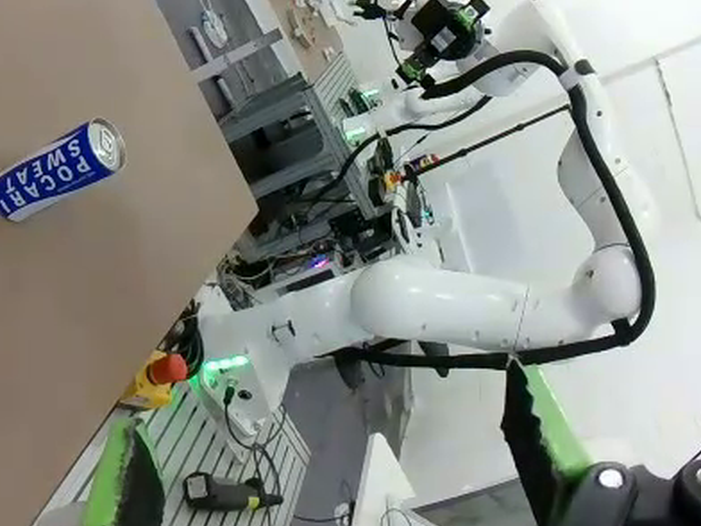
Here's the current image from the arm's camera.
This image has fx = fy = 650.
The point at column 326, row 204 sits 288 cm from the camera.
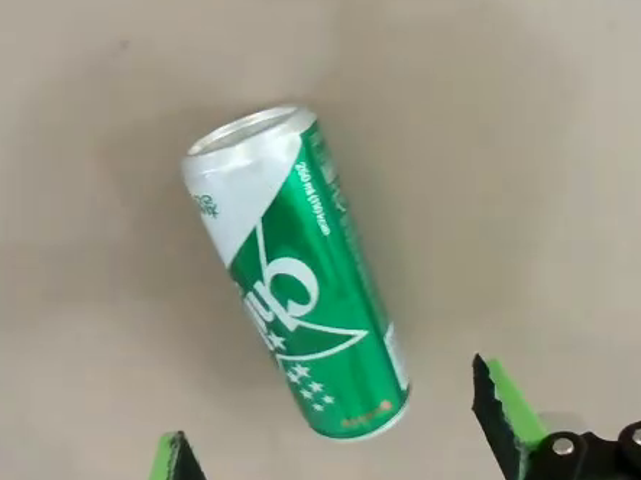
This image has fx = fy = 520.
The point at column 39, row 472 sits 29 cm from the camera.
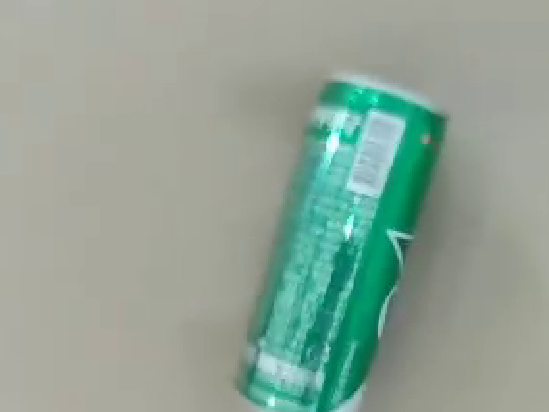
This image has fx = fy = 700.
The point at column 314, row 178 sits 26 cm from the camera.
